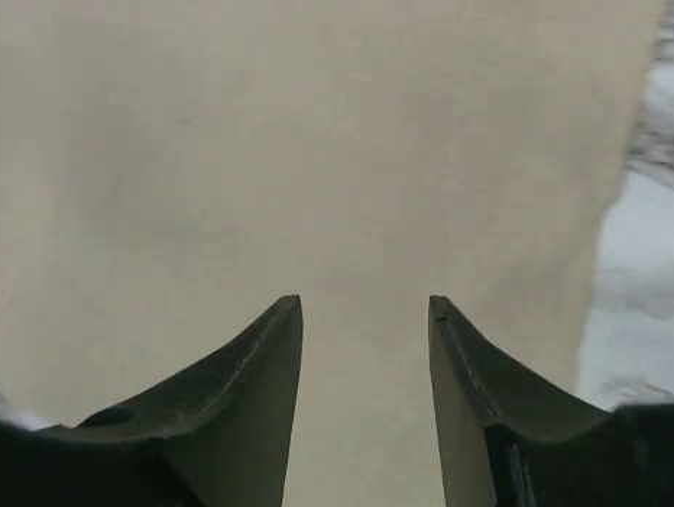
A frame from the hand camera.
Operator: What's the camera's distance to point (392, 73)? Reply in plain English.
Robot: Point (392, 73) lies at roughly 0.291 meters from the camera.
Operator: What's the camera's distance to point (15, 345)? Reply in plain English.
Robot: Point (15, 345) lies at roughly 0.482 meters from the camera.
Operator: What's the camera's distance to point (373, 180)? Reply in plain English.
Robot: Point (373, 180) lies at roughly 0.303 meters from the camera.
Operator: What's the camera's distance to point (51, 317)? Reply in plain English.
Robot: Point (51, 317) lies at roughly 0.455 meters from the camera.
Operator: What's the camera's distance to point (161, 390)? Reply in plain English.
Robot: Point (161, 390) lies at roughly 0.092 meters from the camera.
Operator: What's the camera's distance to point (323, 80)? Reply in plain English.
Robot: Point (323, 80) lies at roughly 0.311 meters from the camera.
